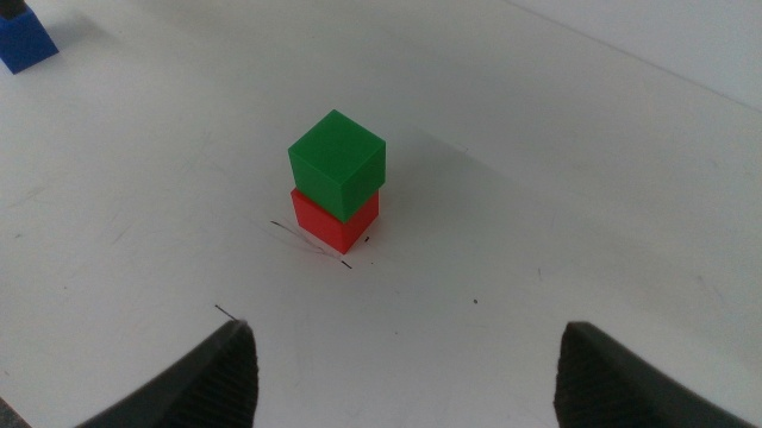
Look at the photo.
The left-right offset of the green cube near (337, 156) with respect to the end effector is 36 mm left.
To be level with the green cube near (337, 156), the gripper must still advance 262 mm.
